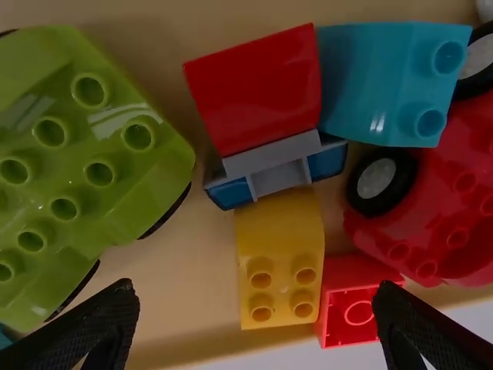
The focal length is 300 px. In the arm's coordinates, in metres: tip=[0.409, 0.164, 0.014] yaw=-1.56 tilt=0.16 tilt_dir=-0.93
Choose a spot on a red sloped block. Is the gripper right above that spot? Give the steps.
Red sloped block: at (257, 89)
Where the gripper would land: (249, 271)
Error right in the image ≈ 0.002 m
Error up in the image ≈ 0.062 m
Image right, in the arm's axes = (cos(yaw), sin(yaw)) = (cos(-1.56), sin(-1.56)) = (0.011, -1.000)
Image up, in the arm's axes = (-sin(yaw), cos(yaw)) = (1.000, 0.011)
Move = error right × image right + error up × image up = 0.002 × (0.011, -1.000) + 0.062 × (1.000, 0.011) = (0.062, -0.001) m
New position = tip + move = (0.409, 0.164) + (0.062, -0.001) = (0.471, 0.163) m
Length of the move = √(0.062² + (-0.001)²) = 0.062 m
Lined up (within 0.02 m)? 0.062 ≥ 0.02, so no
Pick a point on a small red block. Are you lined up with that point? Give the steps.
Small red block: at (350, 304)
Where the gripper would land: (249, 271)
Error right in the image ≈ 0.040 m
Error up in the image ≈ -0.019 m
Image right, in the arm's axes = (cos(yaw), sin(yaw)) = (cos(-1.56), sin(-1.56)) = (0.011, -1.000)
Image up, in the arm's axes = (-sin(yaw), cos(yaw)) = (1.000, 0.011)
Move = error right × image right + error up × image up = 0.040 × (0.011, -1.000) + (-0.019) × (1.000, 0.011) = (-0.019, -0.040) m
New position = tip + move = (0.409, 0.164) + (-0.019, -0.040) = (0.390, 0.124) m
Length of the move = √((-0.019)² + (-0.040)²) = 0.044 m
Lined up (within 0.02 m)? 0.044 ≥ 0.02, so no
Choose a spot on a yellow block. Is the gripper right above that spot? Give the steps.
Yellow block: at (280, 257)
Where the gripper would land: (249, 271)
Error right in the image ≈ 0.011 m
Error up in the image ≈ 0.004 m
Image right, in the arm's axes = (cos(yaw), sin(yaw)) = (cos(-1.56), sin(-1.56)) = (0.011, -1.000)
Image up, in the arm's axes = (-sin(yaw), cos(yaw)) = (1.000, 0.011)
Move = error right × image right + error up × image up = 0.011 × (0.011, -1.000) + 0.004 × (1.000, 0.011) = (0.004, -0.011) m
New position = tip + move = (0.409, 0.164) + (0.004, -0.011) = (0.413, 0.153) m
Length of the move = √(0.004² + (-0.011)²) = 0.012 m
Lined up (within 0.02 m)? 0.012 < 0.02, so yes
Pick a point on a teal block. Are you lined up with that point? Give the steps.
Teal block: at (392, 81)
Where the gripper would land: (249, 271)
Error right in the image ≈ 0.037 m
Error up in the image ≈ 0.064 m
Image right, in the arm's axes = (cos(yaw), sin(yaw)) = (cos(-1.56), sin(-1.56)) = (0.011, -1.000)
Image up, in the arm's axes = (-sin(yaw), cos(yaw)) = (1.000, 0.011)
Move = error right × image right + error up × image up = 0.037 × (0.011, -1.000) + 0.064 × (1.000, 0.011) = (0.064, -0.036) m
New position = tip + move = (0.409, 0.164) + (0.064, -0.036) = (0.473, 0.128) m
Length of the move = √(0.064² + (-0.036)²) = 0.073 m
Lined up (within 0.02 m)? 0.073 ≥ 0.02, so no
